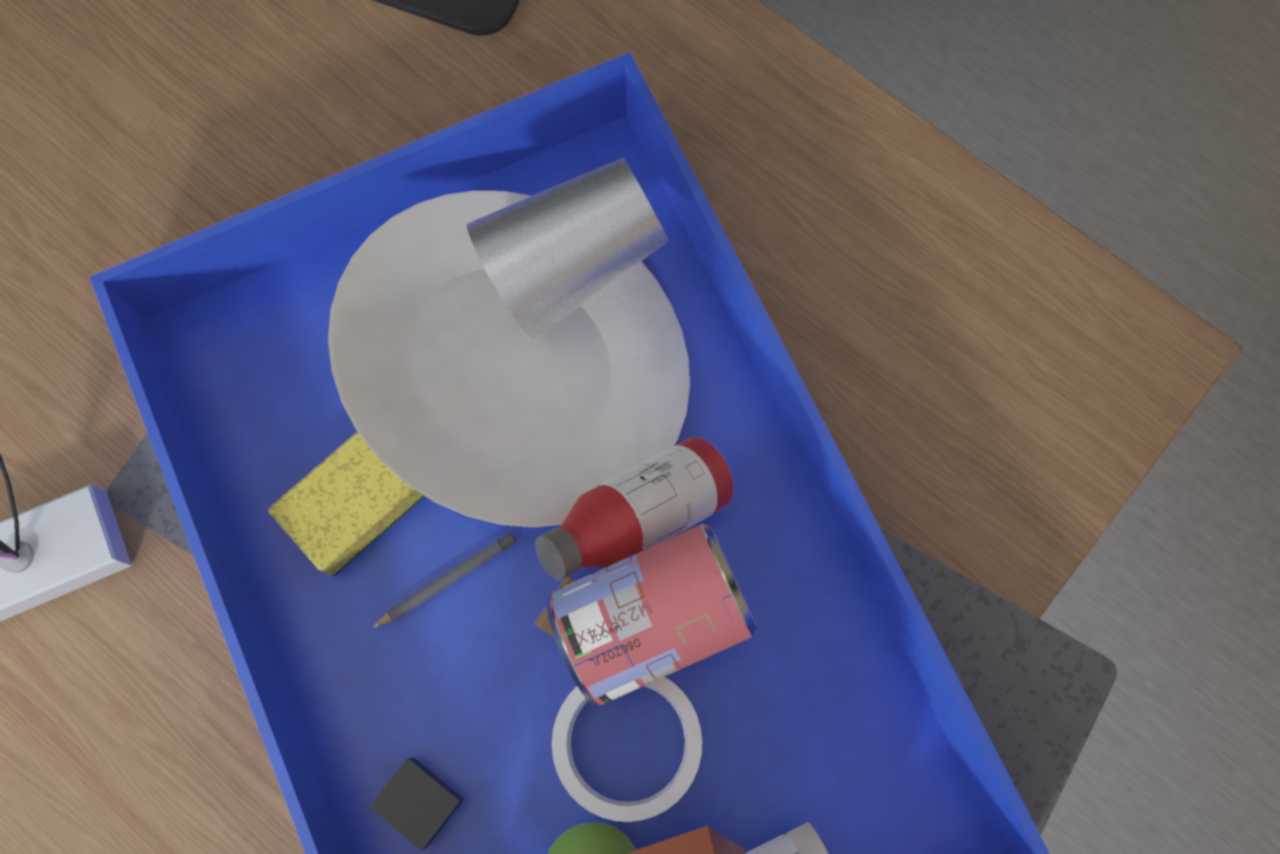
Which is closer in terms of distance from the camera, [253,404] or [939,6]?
[253,404]

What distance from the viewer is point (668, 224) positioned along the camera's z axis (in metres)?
0.877

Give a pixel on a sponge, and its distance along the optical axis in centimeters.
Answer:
(343,506), 78.8 centimeters

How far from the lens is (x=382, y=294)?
0.792 metres

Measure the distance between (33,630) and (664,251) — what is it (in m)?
0.514

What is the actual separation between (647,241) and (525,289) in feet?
0.282

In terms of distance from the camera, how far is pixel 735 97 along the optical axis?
0.907m

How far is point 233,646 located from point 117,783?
148 millimetres

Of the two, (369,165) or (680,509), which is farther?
(369,165)

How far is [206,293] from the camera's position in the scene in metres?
0.864

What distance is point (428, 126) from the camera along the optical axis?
901 mm

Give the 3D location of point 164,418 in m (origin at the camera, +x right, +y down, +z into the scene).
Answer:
(-0.319, -0.006, 0.790)

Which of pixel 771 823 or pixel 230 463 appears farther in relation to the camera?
pixel 230 463

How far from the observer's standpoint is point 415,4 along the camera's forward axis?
0.916 metres

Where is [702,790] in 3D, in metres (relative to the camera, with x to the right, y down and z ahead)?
(0.041, 0.239, 0.776)

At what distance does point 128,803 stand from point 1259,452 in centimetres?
139.8

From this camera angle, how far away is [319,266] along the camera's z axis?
34.21 inches

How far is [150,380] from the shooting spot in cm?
79.7
